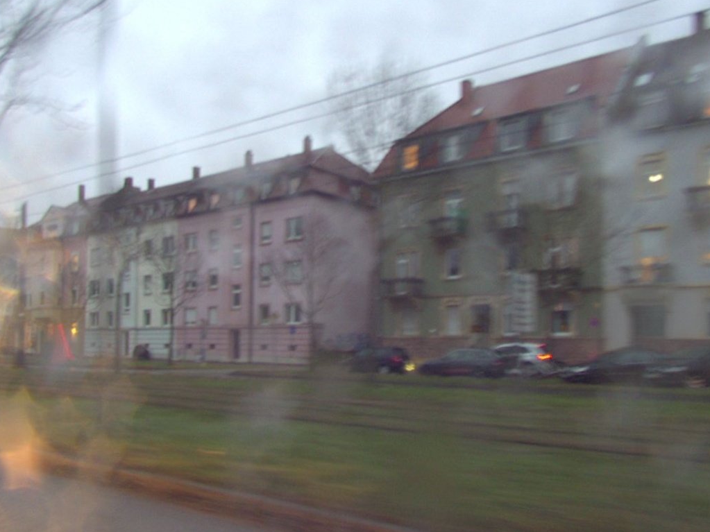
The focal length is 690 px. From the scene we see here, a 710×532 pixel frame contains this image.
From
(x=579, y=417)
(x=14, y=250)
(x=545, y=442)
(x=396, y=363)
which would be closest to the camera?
(x=545, y=442)

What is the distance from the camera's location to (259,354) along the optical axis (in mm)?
52168

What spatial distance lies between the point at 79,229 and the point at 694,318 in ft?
188

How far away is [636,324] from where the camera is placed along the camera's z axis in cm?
3583

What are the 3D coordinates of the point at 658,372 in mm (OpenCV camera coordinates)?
(10330, 3565, 24187)

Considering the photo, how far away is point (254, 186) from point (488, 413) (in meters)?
43.9

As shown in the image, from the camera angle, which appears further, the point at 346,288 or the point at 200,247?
the point at 200,247

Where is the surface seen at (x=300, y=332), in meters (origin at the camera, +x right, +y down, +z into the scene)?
(-4.00, 4.70, 49.64)

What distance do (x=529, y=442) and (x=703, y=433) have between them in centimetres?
320

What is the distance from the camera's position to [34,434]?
29.1 feet

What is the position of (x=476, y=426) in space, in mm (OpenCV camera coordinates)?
(1961, 2536, 11213)

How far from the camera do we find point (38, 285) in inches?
2840

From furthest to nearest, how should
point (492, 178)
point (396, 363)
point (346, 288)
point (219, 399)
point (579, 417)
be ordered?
point (346, 288), point (492, 178), point (396, 363), point (219, 399), point (579, 417)

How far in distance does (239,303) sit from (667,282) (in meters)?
31.0

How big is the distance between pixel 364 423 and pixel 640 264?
28860mm

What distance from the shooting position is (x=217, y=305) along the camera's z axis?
182ft

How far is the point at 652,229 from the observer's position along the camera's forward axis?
118 feet

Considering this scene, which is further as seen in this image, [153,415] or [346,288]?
[346,288]

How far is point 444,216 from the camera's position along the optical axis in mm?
43493

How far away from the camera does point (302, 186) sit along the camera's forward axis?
51.0m

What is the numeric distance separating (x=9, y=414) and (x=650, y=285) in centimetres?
3096

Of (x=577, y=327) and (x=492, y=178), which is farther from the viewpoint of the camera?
(x=492, y=178)

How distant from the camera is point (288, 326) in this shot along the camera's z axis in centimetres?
5077
